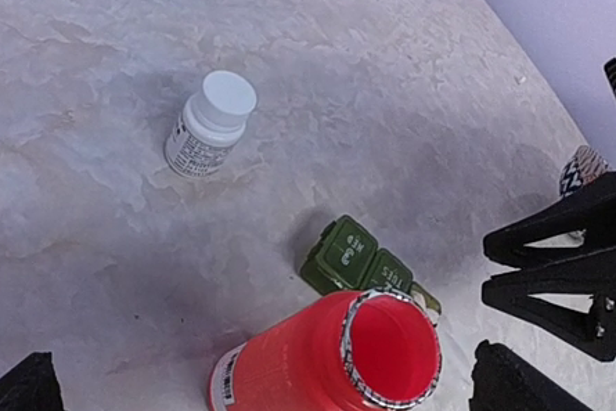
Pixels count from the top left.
Input: Someone sees this photo directly on a screen. Which half, left or right, should they look at to find the small white bottle located at column 211, row 125?
Output: Left
Input: From the camera's spot, on which side of the red pill bottle located at column 337, row 371 should I tell someone to look for the small white bottle located at column 211, row 125, left or right?
Output: Left
Input: In a depth map where nearer surfaces are rendered brighter, which of the red pill bottle located at column 337, row 371 or the small white bottle located at column 211, row 125 would appear darker?
Output: The small white bottle
